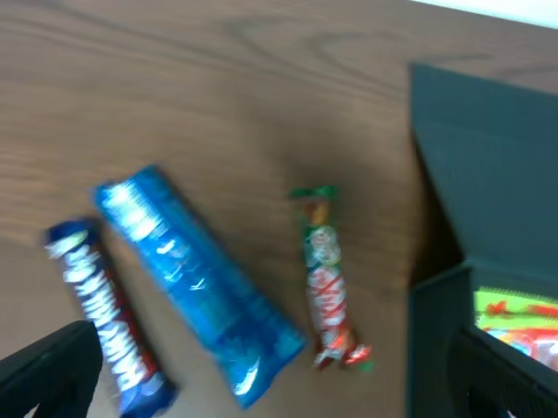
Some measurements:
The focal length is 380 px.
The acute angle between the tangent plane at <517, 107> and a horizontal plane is 1°.
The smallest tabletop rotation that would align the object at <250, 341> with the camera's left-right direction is 46°.
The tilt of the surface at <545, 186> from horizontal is 27°.
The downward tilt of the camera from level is 66°.
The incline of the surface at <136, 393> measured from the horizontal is 12°.
